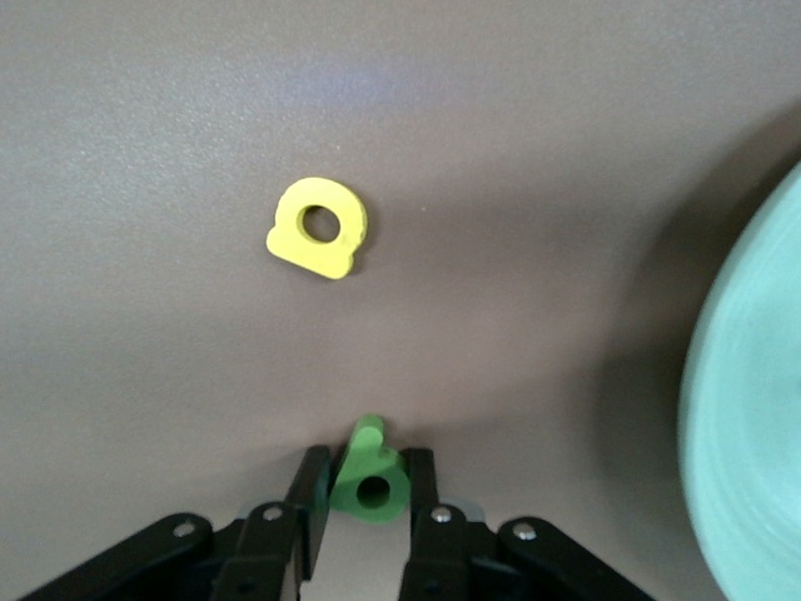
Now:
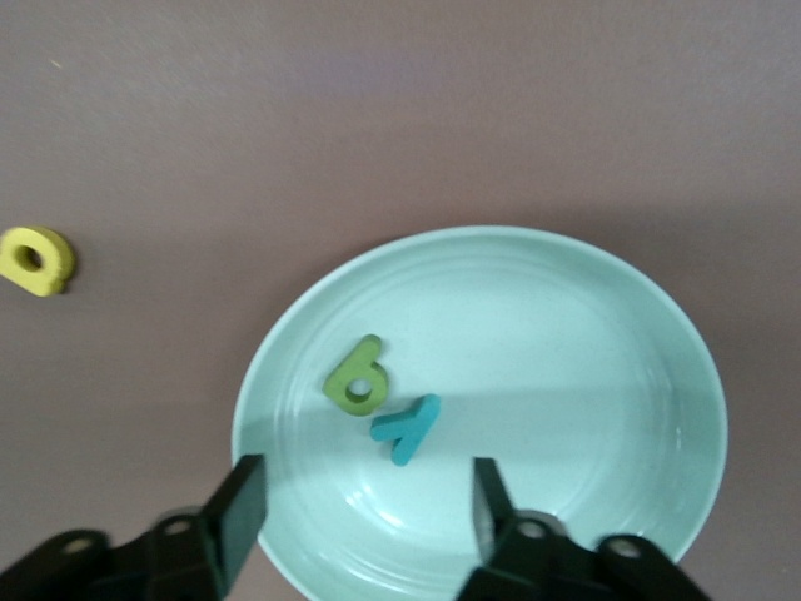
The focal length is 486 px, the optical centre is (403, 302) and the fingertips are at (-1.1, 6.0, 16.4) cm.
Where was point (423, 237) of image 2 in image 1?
out of view
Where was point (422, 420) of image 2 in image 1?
out of view
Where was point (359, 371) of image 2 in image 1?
out of view
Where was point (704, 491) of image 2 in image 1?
out of view
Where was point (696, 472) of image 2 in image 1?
out of view
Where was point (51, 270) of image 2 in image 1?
[352, 234]
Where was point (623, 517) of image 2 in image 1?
out of view
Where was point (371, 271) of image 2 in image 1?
out of view
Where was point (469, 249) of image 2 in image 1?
out of view
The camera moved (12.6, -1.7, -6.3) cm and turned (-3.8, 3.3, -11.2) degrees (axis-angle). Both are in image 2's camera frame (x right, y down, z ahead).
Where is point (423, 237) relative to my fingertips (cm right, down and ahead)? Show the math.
Match in image 1: out of view, so can't triangulate
Depth ≈ 16.9 cm
Right of the camera = (x − centre x) × depth / focal length = (423 − 403) × 16.9 / 486 = 0.7 cm
Down from the camera = (y − centre y) × depth / focal length = (237 − 302) × 16.9 / 486 = -2.3 cm
Offset = (right, down, depth) − fingertips = (0.7, -2.3, 16.9) − (-1.1, 6.0, 16.4) = (1.8, -8.3, 0.5) cm
Would closing now pinch that exact spot? no
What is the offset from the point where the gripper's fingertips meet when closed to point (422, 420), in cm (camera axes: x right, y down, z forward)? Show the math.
Match in image 1: out of view, so can't triangulate
Depth ≈ 20.7 cm
Right of the camera = (x − centre x) × depth / focal length = (422 − 403) × 20.7 / 486 = 0.8 cm
Down from the camera = (y − centre y) × depth / focal length = (420 − 302) × 20.7 / 486 = 5.0 cm
Offset = (right, down, depth) − fingertips = (0.8, 5.0, 20.7) − (-1.1, 6.0, 16.4) = (1.9, -1.0, 4.3) cm
Would closing now pinch that exact spot? no
